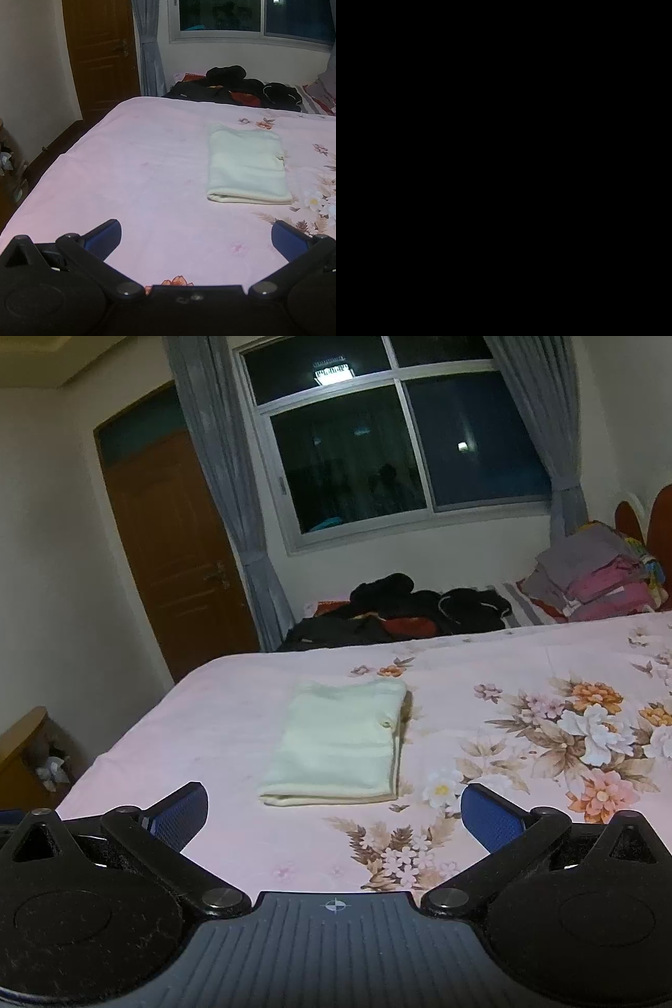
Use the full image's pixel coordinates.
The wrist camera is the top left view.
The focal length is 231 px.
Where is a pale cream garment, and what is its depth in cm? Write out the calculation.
Location: (248, 164)
Endpoints: (208, 163), (284, 166)
Apparent span = √((284 - 208)² + (166 - 163)²) = 76 px
Physical span ≈ 17.6 cm
Distance = focal length × physical span / apparent span = 231 × 17.6 / 76 = 53.5 cm
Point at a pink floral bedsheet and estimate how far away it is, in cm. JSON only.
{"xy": [147, 174], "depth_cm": 53.4}
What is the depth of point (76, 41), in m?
2.038
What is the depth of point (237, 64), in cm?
210.0
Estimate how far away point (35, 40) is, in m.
1.675
